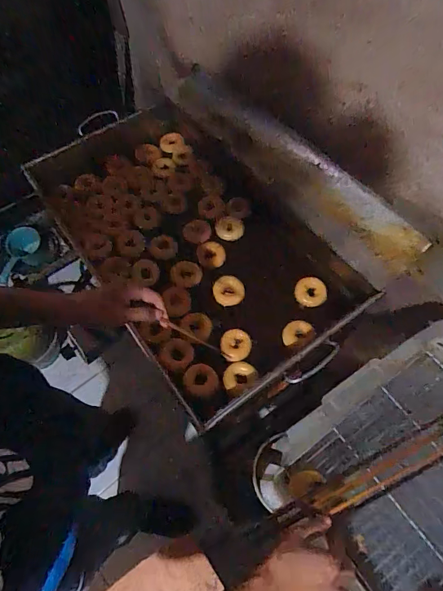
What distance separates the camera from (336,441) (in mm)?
741

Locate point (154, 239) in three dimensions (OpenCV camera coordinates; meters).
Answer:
(-0.174, -0.145, 0.982)

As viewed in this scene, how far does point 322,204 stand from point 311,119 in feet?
0.626

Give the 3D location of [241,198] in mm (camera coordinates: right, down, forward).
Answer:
(54, -262, 1021)

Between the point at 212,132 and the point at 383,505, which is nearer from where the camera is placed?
the point at 383,505

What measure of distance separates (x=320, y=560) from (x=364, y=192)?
0.687 m

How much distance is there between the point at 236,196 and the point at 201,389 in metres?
0.528

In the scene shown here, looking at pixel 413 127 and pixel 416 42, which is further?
pixel 413 127

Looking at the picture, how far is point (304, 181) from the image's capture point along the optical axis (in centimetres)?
91.4

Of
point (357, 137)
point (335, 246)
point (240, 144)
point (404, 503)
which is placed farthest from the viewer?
point (240, 144)

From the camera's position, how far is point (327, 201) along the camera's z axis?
2.864 ft

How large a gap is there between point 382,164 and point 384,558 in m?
0.747

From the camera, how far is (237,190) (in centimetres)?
102.3

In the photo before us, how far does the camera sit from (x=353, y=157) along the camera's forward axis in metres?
0.818

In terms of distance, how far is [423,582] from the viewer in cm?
64.1

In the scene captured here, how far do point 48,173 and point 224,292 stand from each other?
61.7 centimetres

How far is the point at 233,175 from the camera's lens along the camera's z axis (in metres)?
1.020

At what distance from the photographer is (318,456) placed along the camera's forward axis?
0.735 m

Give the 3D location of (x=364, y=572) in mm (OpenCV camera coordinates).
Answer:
(250, 485, 659)

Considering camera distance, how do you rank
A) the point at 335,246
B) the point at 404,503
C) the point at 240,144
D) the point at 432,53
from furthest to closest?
the point at 240,144
the point at 335,246
the point at 404,503
the point at 432,53

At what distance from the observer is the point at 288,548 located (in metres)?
0.515

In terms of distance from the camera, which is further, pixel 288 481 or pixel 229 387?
pixel 229 387

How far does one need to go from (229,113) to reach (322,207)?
342 millimetres
